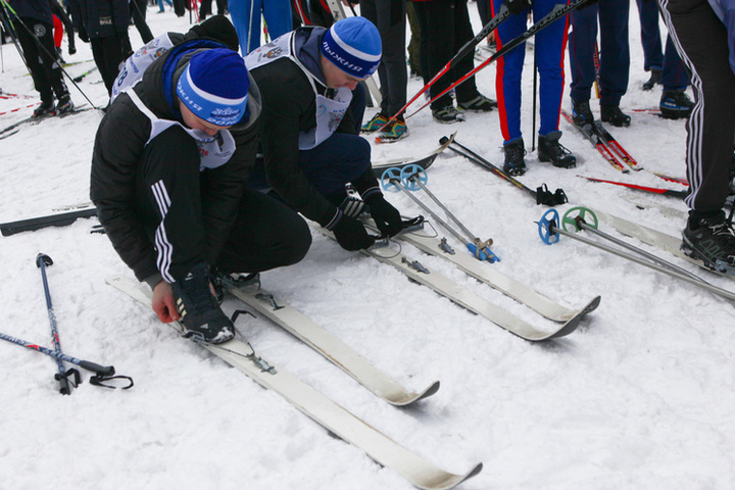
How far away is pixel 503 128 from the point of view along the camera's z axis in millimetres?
4051

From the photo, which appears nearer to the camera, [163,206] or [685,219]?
[163,206]

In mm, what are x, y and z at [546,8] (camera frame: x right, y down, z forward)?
(1181, -1558, 3768)

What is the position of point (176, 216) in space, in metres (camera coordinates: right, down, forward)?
(-0.74, -0.11, 2.20)

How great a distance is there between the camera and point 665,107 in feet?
15.6

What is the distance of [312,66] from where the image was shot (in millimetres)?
2697

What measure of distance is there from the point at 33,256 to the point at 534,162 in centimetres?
333

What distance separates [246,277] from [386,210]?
2.70 ft

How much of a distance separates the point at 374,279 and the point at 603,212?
1421mm

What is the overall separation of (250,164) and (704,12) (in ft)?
6.65

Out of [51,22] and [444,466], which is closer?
[444,466]

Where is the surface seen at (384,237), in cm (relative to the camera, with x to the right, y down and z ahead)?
(9, -4, 314)

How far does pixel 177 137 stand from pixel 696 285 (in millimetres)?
2254

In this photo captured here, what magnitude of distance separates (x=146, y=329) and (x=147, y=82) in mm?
1058

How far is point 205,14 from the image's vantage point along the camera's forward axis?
14.1 metres

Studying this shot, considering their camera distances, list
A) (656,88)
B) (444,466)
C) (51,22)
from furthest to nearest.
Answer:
1. (51,22)
2. (656,88)
3. (444,466)

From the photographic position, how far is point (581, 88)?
4.61 metres

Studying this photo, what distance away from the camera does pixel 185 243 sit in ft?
7.32

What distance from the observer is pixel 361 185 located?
3223 mm

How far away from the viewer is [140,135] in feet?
7.03

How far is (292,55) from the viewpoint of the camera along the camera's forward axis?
2701 millimetres

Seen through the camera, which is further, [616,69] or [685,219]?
[616,69]

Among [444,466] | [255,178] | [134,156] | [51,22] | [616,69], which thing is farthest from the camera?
[51,22]
